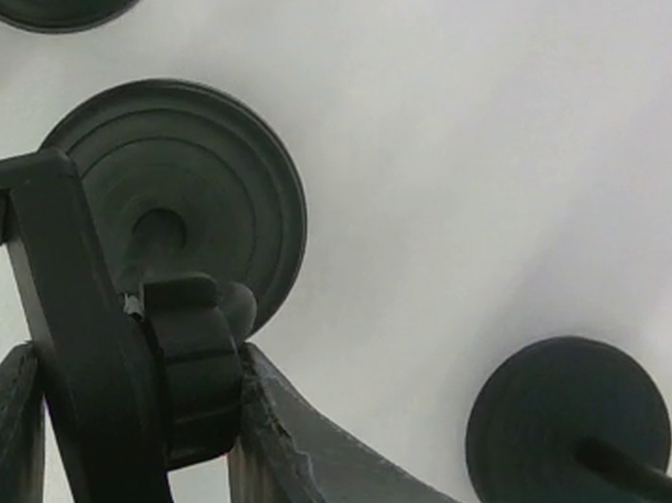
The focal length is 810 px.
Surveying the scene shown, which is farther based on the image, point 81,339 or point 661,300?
point 661,300

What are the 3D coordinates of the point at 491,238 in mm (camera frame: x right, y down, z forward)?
(78, -7, 453)

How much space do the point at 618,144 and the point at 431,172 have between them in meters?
0.11

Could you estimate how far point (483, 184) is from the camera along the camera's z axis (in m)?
0.45

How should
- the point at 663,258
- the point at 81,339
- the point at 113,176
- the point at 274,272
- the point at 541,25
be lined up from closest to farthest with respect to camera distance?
1. the point at 81,339
2. the point at 113,176
3. the point at 274,272
4. the point at 541,25
5. the point at 663,258

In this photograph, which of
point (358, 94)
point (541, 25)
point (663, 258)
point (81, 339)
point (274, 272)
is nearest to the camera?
point (81, 339)

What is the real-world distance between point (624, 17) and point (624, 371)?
0.617 ft

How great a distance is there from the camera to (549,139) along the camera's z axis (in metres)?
0.46

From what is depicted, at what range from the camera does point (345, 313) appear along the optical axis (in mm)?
425

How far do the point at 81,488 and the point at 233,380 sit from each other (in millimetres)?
28

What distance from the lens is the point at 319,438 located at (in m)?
0.10

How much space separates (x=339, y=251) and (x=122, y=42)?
15.0cm

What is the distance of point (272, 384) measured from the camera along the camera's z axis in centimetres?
11.9

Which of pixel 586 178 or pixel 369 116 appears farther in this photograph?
pixel 586 178

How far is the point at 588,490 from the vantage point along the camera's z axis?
1.515 ft

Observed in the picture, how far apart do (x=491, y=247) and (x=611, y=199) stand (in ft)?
0.24

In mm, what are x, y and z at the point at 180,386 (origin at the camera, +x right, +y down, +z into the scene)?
(-23, 20, 117)

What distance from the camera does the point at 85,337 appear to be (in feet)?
0.37

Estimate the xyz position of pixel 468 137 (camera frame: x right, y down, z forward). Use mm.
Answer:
(65, -59, 446)

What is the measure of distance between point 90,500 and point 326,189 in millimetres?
318

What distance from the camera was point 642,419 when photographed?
1.552 feet

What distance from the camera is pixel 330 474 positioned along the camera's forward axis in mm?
88

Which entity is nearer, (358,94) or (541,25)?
(358,94)
